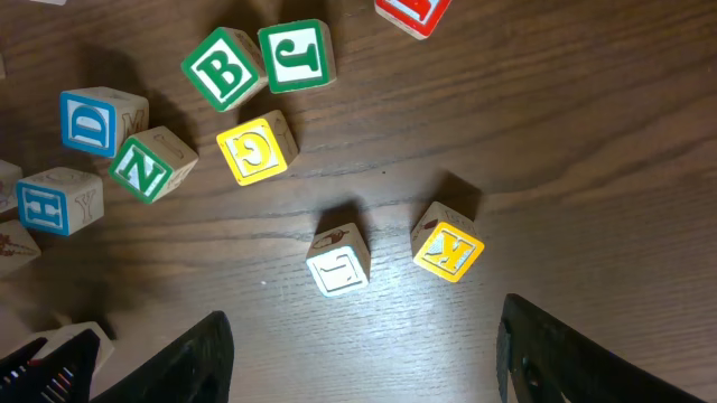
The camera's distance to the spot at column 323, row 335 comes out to 27 cm.
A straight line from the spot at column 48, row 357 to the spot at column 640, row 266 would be 38 cm long.
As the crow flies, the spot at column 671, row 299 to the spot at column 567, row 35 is 19 cm.
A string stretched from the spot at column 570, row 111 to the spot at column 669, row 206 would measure 9 cm.
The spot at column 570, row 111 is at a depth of 20 cm.
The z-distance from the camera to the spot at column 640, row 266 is 23 cm.
